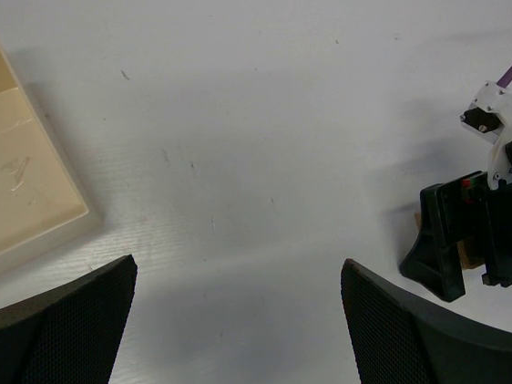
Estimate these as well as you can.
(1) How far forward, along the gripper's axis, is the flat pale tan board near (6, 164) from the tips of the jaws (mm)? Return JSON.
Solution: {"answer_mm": 147}
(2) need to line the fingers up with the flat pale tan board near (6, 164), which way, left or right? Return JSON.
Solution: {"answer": "left"}
